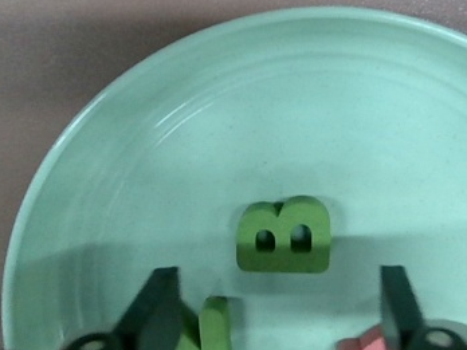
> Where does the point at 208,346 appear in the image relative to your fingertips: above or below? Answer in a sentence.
The point at 208,346 appears below the fingertips in the image.
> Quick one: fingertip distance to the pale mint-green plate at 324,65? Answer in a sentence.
Right now, the pale mint-green plate at 324,65 is 2.8 in from the gripper tips.
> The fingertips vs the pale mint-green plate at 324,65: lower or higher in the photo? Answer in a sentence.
In the photo, the fingertips appear lower than the pale mint-green plate at 324,65.
